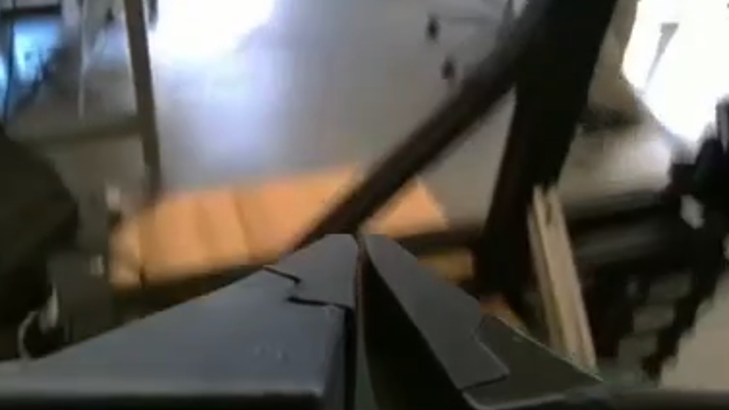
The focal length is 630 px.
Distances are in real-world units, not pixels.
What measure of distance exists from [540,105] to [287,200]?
269 millimetres

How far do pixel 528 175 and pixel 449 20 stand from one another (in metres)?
2.62

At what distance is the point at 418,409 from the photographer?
73mm

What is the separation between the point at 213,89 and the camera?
2288mm

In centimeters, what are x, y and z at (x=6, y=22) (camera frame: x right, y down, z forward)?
(-128.0, -65.1, 207.3)

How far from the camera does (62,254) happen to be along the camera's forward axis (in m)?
0.41

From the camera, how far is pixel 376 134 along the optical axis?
216.4 cm

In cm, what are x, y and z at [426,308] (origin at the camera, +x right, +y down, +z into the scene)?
(0.7, 1.2, 7.8)

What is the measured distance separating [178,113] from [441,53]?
1.15 metres

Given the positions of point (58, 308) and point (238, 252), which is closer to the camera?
point (58, 308)

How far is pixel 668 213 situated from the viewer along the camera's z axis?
0.60 metres

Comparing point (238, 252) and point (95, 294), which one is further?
point (238, 252)

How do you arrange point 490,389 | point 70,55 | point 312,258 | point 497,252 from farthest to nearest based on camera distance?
point 70,55
point 497,252
point 312,258
point 490,389

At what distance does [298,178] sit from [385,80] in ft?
6.22

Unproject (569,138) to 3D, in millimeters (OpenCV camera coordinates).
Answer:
(135, -45, 429)

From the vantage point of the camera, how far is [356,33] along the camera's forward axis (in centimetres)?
274.2

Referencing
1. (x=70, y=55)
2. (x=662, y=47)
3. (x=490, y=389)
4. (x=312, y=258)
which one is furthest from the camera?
(x=662, y=47)

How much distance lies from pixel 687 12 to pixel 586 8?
348.2 centimetres

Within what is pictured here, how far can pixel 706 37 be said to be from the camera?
3.13 metres

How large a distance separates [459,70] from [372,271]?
2.54 metres

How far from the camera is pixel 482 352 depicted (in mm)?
68

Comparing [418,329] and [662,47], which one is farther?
[662,47]

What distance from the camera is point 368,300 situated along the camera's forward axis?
9.1 cm
